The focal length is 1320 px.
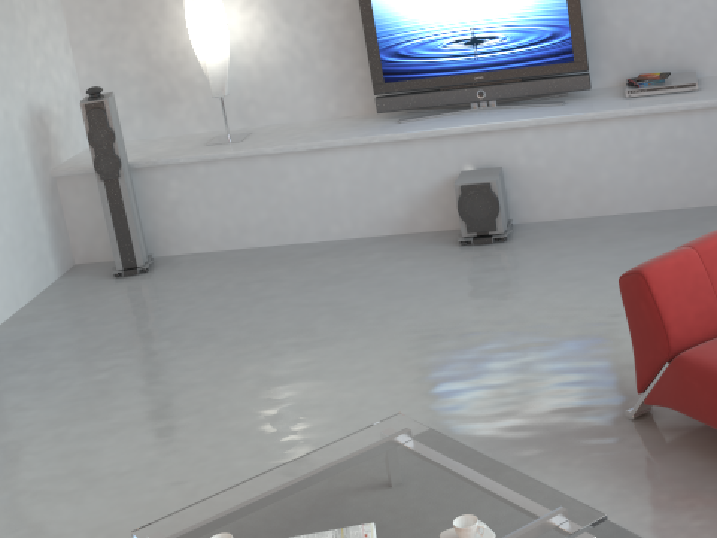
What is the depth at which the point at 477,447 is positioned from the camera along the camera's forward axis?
5327 millimetres

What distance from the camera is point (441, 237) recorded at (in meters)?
7.99

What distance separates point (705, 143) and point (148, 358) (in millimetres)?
3377

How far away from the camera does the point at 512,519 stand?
419cm

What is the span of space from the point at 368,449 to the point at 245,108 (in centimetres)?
437

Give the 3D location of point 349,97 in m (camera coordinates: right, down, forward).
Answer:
(-0.06, -1.12, 8.58)

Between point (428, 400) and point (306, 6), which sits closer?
point (428, 400)

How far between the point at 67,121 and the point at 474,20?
279 cm

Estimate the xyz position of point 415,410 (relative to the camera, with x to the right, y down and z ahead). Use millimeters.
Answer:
(246, 605, 5756)

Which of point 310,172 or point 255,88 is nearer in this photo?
point 310,172

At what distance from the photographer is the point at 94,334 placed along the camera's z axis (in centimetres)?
740

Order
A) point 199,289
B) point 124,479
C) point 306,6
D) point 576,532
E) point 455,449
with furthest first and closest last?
point 306,6 > point 199,289 > point 124,479 > point 455,449 > point 576,532

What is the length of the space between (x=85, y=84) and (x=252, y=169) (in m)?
1.50

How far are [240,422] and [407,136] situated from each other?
2569 millimetres

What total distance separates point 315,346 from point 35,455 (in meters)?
1.43

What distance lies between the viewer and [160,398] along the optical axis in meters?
6.38

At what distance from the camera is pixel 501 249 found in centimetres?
759

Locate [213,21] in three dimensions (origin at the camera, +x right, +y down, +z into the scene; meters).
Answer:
(-0.90, -1.55, 8.23)

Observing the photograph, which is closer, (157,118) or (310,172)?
(310,172)

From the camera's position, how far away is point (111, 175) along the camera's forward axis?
8101mm

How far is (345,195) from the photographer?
8.18m

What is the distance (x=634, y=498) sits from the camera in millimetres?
4745

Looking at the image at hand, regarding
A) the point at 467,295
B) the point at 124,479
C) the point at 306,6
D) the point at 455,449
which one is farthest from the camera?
the point at 306,6
